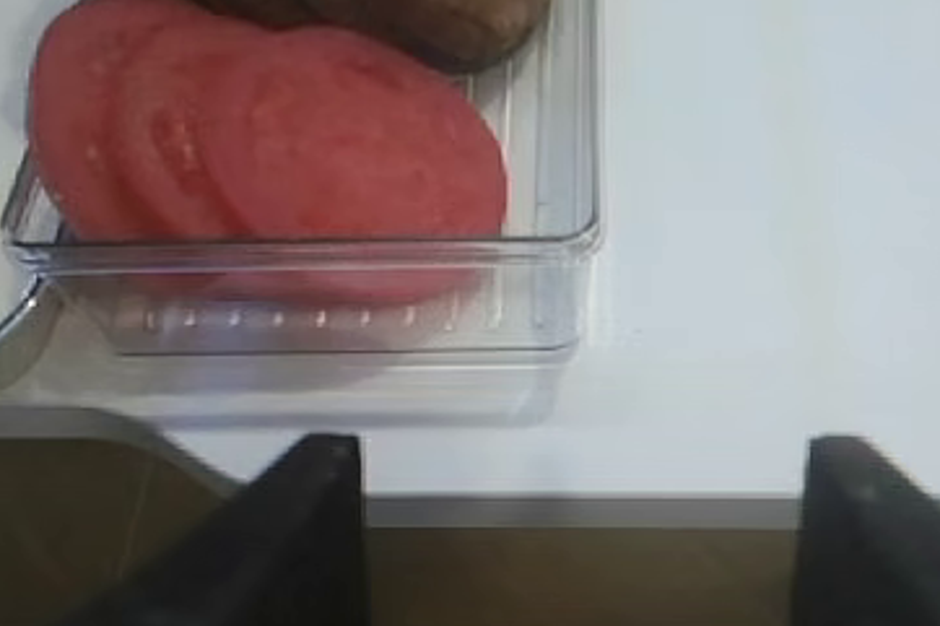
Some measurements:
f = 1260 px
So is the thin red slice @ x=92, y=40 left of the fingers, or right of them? left
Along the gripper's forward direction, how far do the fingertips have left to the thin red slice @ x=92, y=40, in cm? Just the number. 19.6
